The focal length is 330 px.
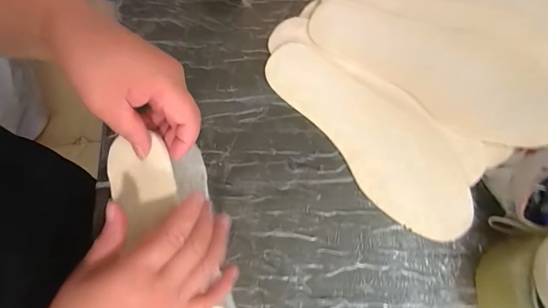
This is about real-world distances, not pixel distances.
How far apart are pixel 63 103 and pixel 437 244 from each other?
1398 millimetres

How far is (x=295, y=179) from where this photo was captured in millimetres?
362

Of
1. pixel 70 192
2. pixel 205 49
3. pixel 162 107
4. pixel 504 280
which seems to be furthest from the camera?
pixel 70 192

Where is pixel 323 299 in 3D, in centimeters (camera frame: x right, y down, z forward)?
(4.9, 14.3, 32.5)

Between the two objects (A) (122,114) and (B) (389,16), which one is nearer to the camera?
(A) (122,114)

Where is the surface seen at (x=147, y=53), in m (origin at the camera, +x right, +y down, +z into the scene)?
(-0.094, -0.074, 0.245)

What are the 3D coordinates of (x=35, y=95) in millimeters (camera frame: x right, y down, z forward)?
(-911, -223, 1264)

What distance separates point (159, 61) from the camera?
0.247m

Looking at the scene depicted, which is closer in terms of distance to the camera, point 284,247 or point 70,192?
point 284,247

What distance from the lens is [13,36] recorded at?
260 millimetres

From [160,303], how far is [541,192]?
345 millimetres

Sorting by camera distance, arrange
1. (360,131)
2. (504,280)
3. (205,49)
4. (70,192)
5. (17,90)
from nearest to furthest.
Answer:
(504,280)
(360,131)
(205,49)
(70,192)
(17,90)

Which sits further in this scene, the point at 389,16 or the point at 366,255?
the point at 389,16

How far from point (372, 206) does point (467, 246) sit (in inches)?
3.89

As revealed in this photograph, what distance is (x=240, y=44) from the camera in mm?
412

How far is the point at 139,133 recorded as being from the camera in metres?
0.264

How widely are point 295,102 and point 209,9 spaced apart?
6.80 inches

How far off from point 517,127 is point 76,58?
39.0 centimetres

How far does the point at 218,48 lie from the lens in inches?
16.15

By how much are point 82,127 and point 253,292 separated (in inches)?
48.49

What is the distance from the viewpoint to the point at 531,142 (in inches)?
12.43

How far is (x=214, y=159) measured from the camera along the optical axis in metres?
0.371

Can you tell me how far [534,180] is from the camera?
296 mm
